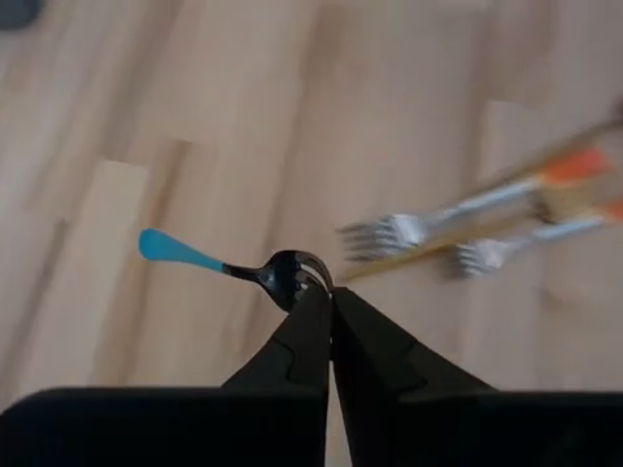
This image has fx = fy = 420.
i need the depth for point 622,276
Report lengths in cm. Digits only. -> 29.0
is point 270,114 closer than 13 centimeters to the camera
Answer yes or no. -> No.
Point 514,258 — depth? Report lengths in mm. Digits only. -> 290
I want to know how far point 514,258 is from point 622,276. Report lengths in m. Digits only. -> 0.073
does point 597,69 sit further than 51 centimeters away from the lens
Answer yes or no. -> No.
